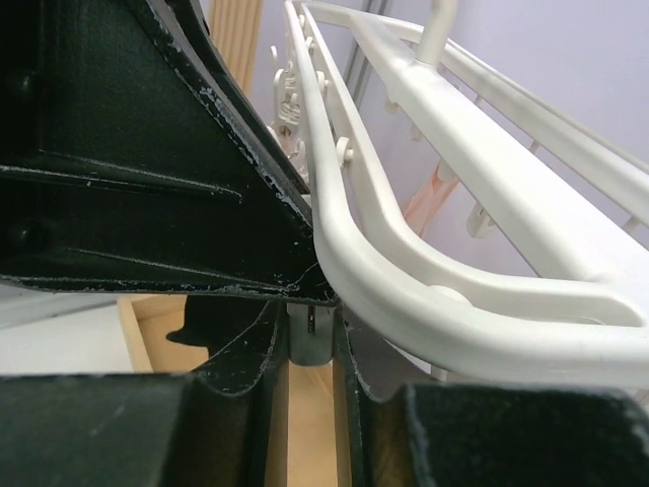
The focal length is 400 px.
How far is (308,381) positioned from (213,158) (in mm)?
535

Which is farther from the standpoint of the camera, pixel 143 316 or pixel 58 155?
pixel 143 316

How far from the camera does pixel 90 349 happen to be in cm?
53.3

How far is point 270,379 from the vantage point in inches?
2.85

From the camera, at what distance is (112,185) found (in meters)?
0.081

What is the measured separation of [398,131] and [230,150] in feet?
1.881

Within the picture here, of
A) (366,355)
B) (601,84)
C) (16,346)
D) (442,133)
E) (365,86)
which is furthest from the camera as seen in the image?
(365,86)

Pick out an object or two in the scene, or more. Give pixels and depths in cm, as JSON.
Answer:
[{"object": "clip", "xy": [308, 334], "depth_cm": 11.9}]

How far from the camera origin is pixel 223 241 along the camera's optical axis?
9.2 centimetres

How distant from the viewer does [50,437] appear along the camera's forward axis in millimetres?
31

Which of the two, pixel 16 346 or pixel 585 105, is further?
pixel 16 346

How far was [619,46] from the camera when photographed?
367 millimetres

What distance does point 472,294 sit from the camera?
7.5 centimetres

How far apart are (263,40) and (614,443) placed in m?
0.616

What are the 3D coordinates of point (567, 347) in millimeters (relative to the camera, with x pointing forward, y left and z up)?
(66, -41, -17)

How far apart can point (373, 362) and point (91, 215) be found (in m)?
0.069

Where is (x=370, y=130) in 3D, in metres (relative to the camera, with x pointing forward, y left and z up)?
(0.662, -0.077, 0.194)

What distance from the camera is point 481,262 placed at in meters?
0.523
